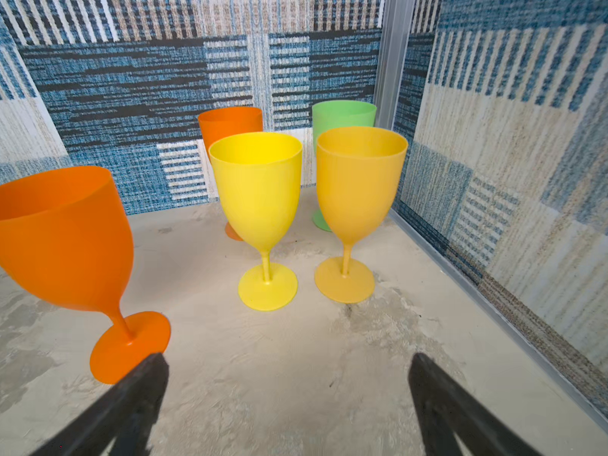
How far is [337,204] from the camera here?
23.4cm

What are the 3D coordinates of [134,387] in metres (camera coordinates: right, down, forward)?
(-0.051, 0.045, 0.074)

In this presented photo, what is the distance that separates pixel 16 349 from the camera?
9.73 inches

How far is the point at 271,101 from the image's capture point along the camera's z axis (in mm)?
459

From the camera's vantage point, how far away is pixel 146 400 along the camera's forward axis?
0.263 feet

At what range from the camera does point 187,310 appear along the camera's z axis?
0.956 feet

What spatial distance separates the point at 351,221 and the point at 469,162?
0.228 meters

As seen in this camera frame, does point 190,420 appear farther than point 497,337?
No

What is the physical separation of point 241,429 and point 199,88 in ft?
1.456

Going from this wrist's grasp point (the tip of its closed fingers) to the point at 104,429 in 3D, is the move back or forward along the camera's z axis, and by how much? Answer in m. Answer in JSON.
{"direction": "back", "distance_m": 0.033}

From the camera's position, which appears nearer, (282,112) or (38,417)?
(38,417)

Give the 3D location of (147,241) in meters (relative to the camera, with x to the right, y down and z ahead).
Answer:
(-0.248, 0.020, 0.389)

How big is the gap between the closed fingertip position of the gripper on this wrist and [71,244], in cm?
16.1

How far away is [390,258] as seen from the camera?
365mm

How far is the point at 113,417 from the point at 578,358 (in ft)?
1.294

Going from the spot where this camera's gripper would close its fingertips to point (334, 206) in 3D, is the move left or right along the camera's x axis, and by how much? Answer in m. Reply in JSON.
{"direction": "right", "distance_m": 0.035}

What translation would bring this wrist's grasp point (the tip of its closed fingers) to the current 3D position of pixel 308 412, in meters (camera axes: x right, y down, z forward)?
(0.011, 0.094, 0.121)

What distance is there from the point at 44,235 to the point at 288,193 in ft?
0.541

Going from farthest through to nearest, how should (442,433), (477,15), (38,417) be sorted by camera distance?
1. (477,15)
2. (38,417)
3. (442,433)

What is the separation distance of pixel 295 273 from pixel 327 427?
165 millimetres

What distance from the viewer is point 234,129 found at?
0.301 metres

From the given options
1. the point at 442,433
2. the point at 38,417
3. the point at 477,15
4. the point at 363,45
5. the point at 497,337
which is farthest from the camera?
the point at 363,45

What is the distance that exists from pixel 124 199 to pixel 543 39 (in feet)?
2.028

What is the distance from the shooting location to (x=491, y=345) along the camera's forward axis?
0.267 meters

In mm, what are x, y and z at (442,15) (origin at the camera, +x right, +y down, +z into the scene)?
(187, -272, 360)

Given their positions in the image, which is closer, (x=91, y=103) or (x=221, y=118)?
(x=221, y=118)

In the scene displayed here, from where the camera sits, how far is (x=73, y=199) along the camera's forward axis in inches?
7.95
